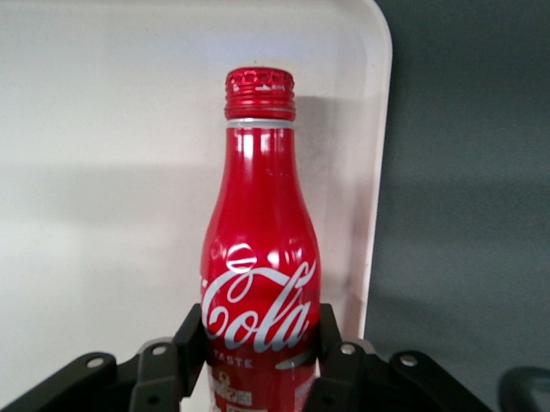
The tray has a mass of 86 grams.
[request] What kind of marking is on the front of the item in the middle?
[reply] It has large white cursive lettering on a red background.
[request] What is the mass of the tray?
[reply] The tray has a mass of 86 grams.
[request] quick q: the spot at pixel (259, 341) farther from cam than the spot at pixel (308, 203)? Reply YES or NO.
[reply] NO
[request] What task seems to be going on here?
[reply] The robot seems to be picking up or placing a drink.
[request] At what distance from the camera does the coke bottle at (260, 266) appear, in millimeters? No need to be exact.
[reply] 116mm
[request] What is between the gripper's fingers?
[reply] A red Coca-Cola bottle is between the gripper's fingers.
